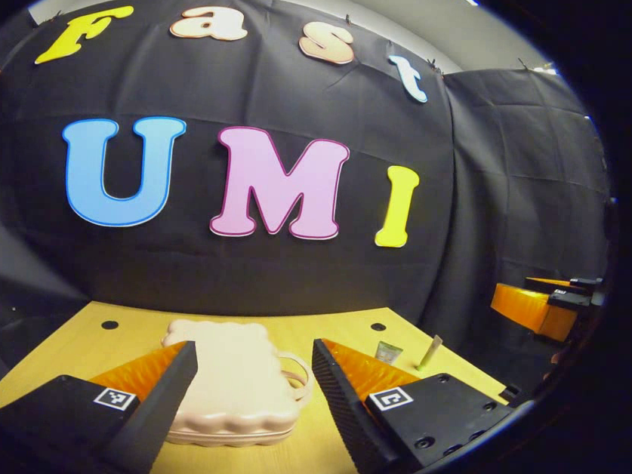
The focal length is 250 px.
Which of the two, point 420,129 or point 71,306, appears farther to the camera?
point 420,129

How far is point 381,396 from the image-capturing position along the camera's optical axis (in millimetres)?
74

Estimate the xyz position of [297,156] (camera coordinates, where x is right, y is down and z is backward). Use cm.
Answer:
(-3.9, -23.7, -59.8)

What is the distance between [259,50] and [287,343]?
95.3 centimetres

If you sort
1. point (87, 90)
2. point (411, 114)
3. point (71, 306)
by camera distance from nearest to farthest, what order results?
point (87, 90) → point (71, 306) → point (411, 114)

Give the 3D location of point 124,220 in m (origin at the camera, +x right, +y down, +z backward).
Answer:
(-0.449, -0.045, -0.442)

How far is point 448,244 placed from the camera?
93.6cm

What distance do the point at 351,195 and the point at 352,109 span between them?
298 mm

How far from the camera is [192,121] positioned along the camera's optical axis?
0.47 metres

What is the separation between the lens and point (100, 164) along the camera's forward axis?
383 millimetres

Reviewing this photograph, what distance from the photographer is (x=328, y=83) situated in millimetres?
582

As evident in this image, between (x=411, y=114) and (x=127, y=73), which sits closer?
(x=127, y=73)

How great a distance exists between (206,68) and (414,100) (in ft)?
2.37

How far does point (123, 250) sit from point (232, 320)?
40.1 cm

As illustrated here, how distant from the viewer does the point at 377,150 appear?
69.2cm

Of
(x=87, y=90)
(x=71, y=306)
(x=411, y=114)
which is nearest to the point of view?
(x=87, y=90)

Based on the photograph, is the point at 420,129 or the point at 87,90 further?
the point at 420,129

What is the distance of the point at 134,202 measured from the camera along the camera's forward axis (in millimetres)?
444

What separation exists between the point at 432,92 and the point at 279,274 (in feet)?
3.31

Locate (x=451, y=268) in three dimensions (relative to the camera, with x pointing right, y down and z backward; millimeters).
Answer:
(602, 151, -927)

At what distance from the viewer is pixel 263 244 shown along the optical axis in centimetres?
62.3

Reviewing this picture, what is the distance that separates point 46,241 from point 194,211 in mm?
484

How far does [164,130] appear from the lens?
0.44 m
